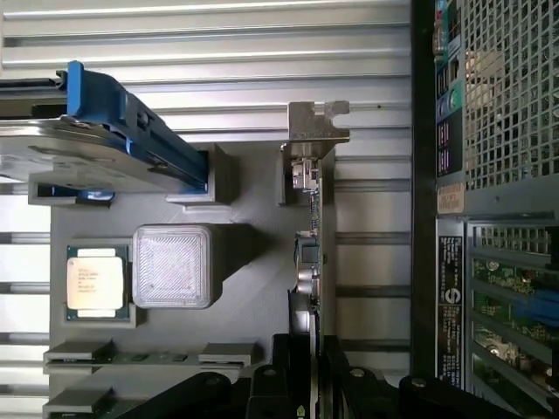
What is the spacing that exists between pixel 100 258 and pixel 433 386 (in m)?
0.228

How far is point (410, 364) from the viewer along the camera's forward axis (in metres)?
0.239

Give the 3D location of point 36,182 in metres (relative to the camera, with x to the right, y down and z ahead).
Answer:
(-0.151, -0.020, 0.212)

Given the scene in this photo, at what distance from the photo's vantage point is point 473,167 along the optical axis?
0.184 m

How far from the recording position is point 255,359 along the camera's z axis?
0.817 feet

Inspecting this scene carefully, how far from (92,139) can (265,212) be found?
147 millimetres

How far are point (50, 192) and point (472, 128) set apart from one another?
269 mm

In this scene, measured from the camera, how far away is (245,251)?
233 mm

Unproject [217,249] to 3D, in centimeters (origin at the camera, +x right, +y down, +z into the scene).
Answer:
(-2.2, 1.3, 12.2)

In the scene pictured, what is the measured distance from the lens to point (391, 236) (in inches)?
10.05

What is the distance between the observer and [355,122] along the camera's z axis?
0.261 m

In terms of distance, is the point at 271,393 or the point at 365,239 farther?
the point at 365,239

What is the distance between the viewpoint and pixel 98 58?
275 mm

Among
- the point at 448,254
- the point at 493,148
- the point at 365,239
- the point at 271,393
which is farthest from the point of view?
the point at 365,239

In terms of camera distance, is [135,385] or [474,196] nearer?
[474,196]

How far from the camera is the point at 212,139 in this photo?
26.7cm

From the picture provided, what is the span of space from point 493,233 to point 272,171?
150 mm
